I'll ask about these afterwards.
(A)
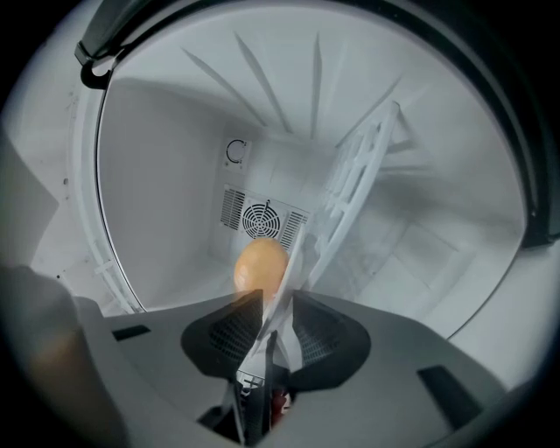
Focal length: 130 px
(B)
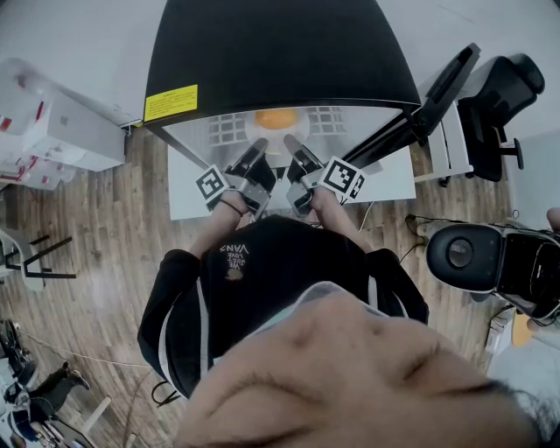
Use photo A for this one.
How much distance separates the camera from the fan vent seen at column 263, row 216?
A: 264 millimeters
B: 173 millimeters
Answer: A
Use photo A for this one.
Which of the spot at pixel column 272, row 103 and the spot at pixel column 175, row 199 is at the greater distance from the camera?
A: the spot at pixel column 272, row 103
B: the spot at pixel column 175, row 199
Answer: B
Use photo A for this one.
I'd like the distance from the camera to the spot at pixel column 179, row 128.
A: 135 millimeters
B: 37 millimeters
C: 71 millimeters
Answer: A
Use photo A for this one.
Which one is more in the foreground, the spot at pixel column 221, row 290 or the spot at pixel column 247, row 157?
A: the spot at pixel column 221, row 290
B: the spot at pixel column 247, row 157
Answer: B
